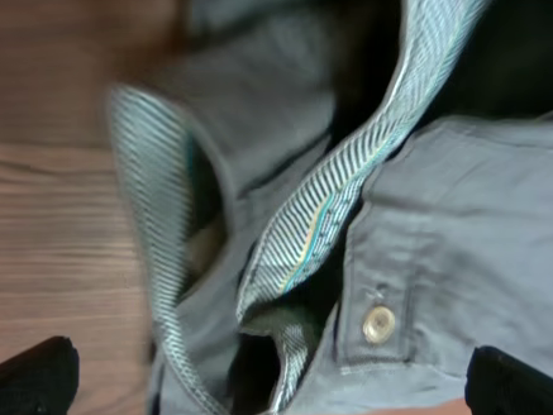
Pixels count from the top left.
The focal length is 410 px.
The camera's distance to the spot at (109, 77) comes out to 150 mm.
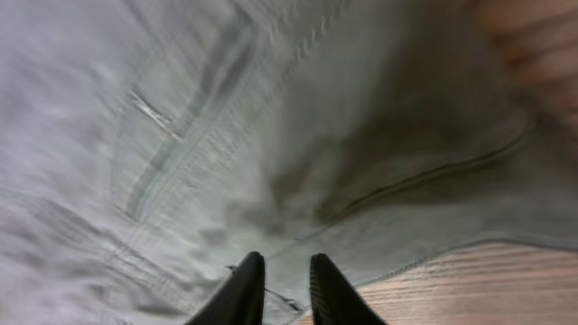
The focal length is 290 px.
The camera's distance to the spot at (554, 188) comes out to 89 mm.
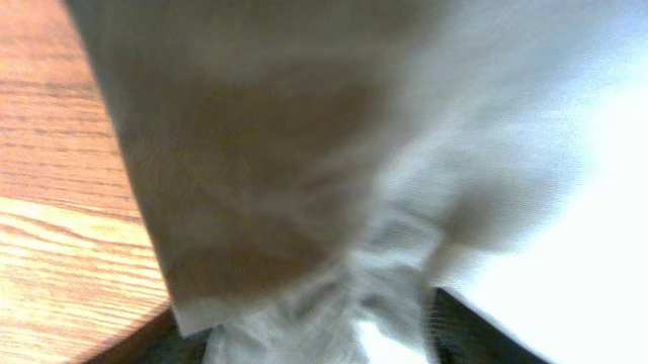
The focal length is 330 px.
The camera's distance to the spot at (284, 47) comes out to 76 mm.
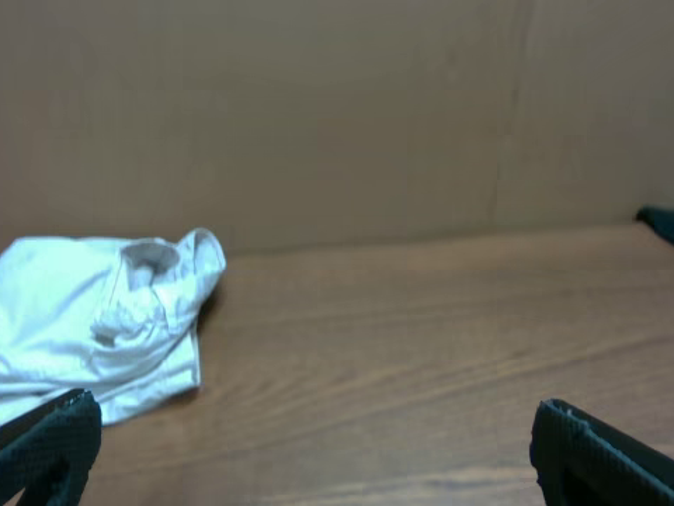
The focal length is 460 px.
The camera's distance to the spot at (441, 482) comes out to 353 mm.
